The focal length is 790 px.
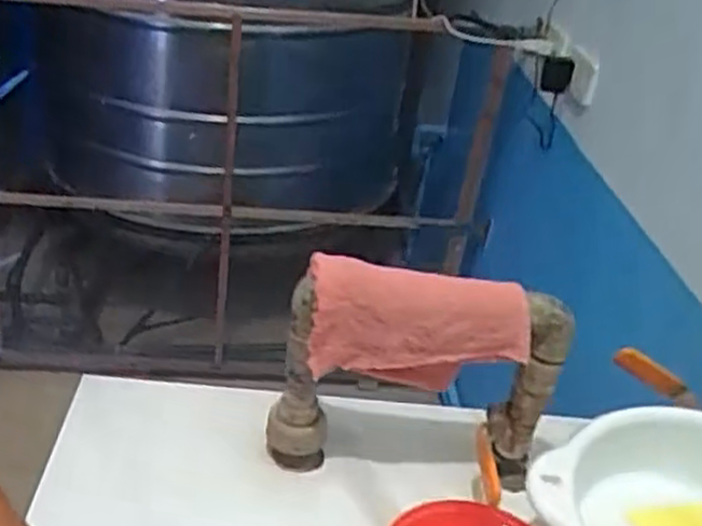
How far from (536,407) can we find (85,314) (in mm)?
1729

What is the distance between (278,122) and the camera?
1857 millimetres

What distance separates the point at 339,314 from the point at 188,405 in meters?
0.196

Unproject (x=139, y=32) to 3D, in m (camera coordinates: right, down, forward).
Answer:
(-0.466, -0.508, 1.727)

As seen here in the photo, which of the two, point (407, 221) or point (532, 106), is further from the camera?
point (407, 221)

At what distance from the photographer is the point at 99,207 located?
1810mm

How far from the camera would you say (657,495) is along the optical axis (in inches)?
23.71

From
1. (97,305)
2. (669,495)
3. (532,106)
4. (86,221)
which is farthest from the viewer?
(97,305)

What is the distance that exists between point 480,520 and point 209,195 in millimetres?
1359

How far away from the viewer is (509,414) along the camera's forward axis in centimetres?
60.3

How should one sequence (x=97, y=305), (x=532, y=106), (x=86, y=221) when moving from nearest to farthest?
(x=532, y=106) < (x=86, y=221) < (x=97, y=305)

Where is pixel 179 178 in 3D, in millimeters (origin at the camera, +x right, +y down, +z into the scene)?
(-399, -197, 1825)

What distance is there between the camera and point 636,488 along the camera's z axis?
0.605 m

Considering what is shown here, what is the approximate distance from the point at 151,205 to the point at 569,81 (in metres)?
0.957

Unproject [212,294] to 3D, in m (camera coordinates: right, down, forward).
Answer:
(-0.359, 0.082, 2.036)

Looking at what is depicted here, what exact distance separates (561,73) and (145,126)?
928 mm

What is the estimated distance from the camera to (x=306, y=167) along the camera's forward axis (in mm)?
2015

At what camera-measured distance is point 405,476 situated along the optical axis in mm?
619

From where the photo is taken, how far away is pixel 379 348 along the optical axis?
553mm

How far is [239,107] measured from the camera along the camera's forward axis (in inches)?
70.39

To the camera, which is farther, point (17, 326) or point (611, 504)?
point (17, 326)

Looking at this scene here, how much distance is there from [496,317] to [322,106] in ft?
4.803

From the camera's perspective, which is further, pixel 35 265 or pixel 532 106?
pixel 35 265
